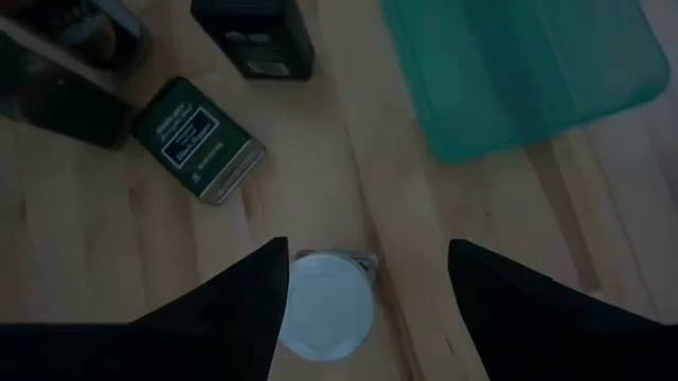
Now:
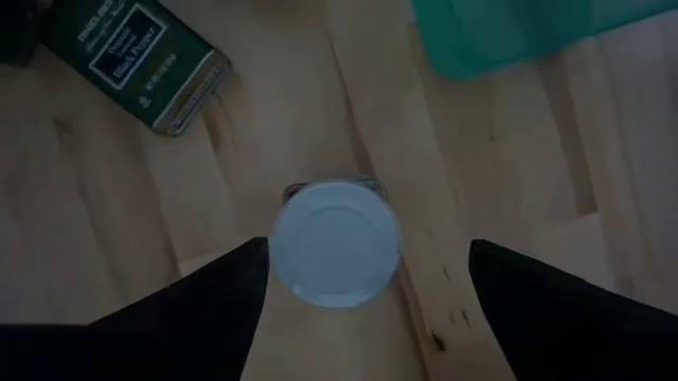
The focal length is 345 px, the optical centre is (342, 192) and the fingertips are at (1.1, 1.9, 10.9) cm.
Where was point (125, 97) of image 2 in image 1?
[182, 174]
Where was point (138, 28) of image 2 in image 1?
[198, 124]
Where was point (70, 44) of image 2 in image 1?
[150, 136]
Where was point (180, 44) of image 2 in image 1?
[227, 136]
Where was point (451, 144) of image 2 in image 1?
[450, 219]
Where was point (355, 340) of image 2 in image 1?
out of view
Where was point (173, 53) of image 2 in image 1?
[221, 142]
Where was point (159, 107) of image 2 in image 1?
[205, 182]
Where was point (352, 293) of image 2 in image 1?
[339, 345]
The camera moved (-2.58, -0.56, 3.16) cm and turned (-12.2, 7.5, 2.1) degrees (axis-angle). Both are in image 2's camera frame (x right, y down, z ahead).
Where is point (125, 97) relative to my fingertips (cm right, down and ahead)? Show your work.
Same point in image 1: (182, 174)
Lens distortion: small, but there's too little parallax to triangulate reliably
Estimated depth ≈ 18.5 cm
Right of the camera ≈ -11.8 cm
Down from the camera ≈ -5.1 cm
Offset = (right, down, depth) - fingertips = (-11.8, -5.1, 18.5) - (1.1, 1.9, 10.9) = (-12.9, -7.0, 7.6) cm
Would closing now pinch that exact spot? no
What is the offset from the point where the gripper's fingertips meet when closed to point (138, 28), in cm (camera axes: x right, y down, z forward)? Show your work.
Same point in image 1: (198, 124)
Lens distortion: small, but there's too little parallax to triangulate reliably
Estimated depth ≈ 18.3 cm
Right of the camera ≈ -11.0 cm
Down from the camera ≈ -8.8 cm
Offset = (right, down, depth) - fingertips = (-11.0, -8.8, 18.3) - (1.1, 1.9, 10.9) = (-12.1, -10.7, 7.4) cm
Would closing now pinch that exact spot? no
